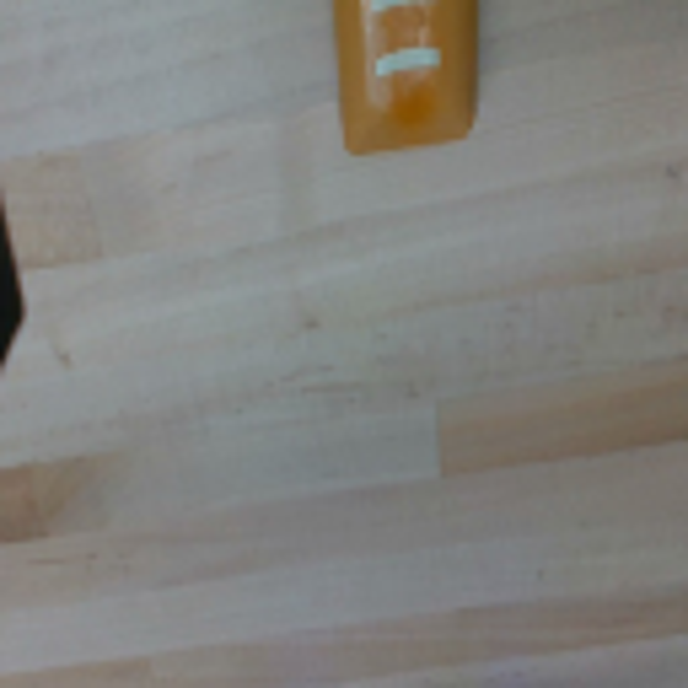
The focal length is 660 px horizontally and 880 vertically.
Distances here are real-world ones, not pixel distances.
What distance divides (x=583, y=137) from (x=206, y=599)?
25.5 centimetres

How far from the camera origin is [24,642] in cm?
37.3

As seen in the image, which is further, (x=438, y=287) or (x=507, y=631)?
(x=507, y=631)

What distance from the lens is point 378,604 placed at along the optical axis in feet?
1.19

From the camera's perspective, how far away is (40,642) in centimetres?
37.3

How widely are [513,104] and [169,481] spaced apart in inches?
8.01

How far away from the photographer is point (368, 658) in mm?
382

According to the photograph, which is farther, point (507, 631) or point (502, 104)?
point (507, 631)

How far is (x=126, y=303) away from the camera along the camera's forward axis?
282 millimetres

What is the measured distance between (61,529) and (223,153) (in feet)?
0.58

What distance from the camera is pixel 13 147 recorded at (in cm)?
25.3

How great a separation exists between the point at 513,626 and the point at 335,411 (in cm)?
15.0

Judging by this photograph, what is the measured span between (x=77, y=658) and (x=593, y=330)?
0.31m

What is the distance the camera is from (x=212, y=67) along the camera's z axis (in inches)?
9.49

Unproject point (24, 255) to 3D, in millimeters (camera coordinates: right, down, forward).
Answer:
(-130, -26, 272)

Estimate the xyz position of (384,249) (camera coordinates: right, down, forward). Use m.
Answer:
(0.016, -0.029, 0.273)

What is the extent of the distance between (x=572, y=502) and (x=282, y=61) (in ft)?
0.70

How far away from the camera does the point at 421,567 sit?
35.2 centimetres

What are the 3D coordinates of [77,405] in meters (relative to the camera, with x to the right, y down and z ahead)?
(-0.122, 0.022, 0.305)

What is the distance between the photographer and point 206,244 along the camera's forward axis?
0.27 meters
